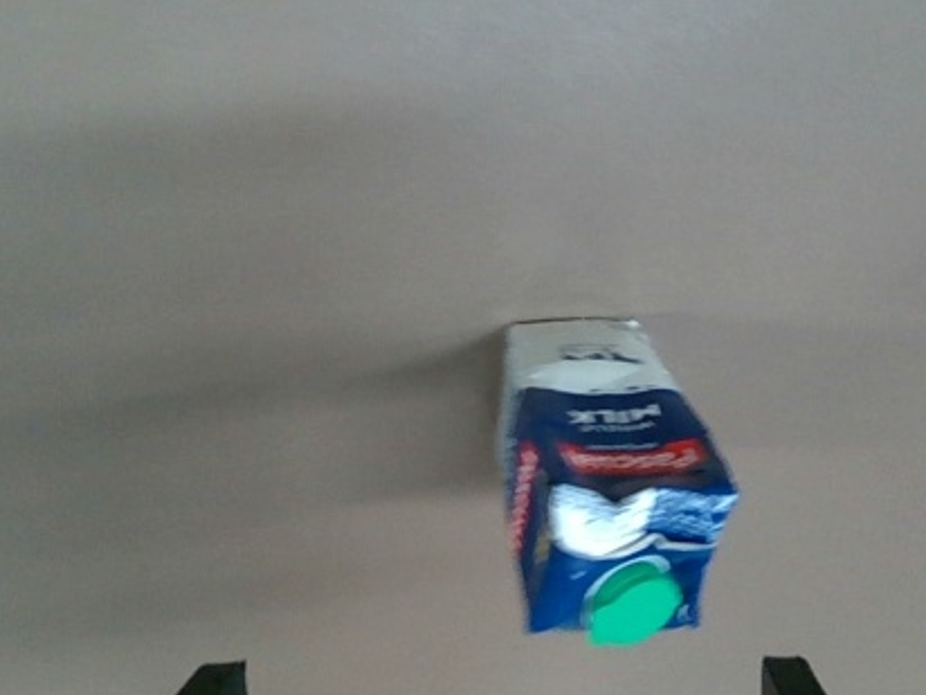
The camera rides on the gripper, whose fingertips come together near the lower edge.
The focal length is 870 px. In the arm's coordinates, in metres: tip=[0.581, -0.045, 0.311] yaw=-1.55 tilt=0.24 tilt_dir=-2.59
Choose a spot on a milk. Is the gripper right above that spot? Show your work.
Milk: pixel (614, 500)
Where the gripper would land: (462, 283)
Error right in the image ≈ 0.043 m
Error up in the image ≈ -0.028 m
Image right, in the arm's axes = (cos(yaw), sin(yaw)) = (cos(-1.55), sin(-1.55)) = (0.021, -1.000)
Image up, in the arm's axes = (-sin(yaw), cos(yaw)) = (1.000, 0.021)
Move = error right × image right + error up × image up = 0.043 × (0.021, -1.000) + (-0.028) × (1.000, 0.021) = (-0.027, -0.044) m
Goal = tip + move = (0.581, -0.045) + (-0.027, -0.044) = (0.554, -0.089) m
Length of the move = √((-0.027)² + (-0.044)²) = 0.052 m
Lined up (within 0.02 m)? 0.052 ≥ 0.02, so no
